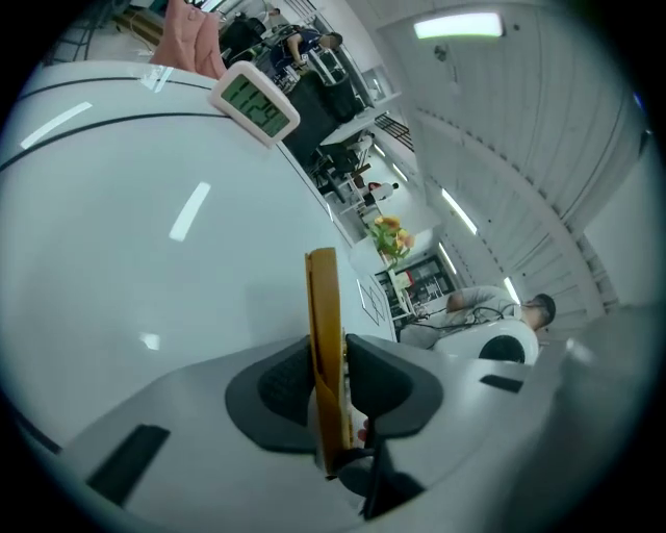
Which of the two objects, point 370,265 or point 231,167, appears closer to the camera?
point 231,167

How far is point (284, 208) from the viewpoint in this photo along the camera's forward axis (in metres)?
0.209

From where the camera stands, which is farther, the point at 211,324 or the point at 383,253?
the point at 383,253

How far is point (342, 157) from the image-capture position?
256.7 centimetres

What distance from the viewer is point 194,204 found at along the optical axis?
93mm

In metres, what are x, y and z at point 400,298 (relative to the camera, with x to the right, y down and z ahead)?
(0.770, 0.395, 1.635)

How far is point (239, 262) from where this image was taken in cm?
11.5

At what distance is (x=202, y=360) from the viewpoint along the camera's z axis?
64 millimetres

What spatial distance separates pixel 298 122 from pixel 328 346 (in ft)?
1.027

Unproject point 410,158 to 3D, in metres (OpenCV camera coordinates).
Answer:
(2.291, -2.994, 3.741)

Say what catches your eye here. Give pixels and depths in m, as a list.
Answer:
- calculator [321,303]: 0.089 m

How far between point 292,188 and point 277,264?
6.64 inches

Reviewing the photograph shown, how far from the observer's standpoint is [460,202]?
2985 mm

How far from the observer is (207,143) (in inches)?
4.58

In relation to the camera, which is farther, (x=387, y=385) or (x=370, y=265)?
(x=370, y=265)

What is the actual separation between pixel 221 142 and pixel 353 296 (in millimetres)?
316

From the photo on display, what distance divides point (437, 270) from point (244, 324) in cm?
515.7

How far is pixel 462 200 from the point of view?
2859 mm
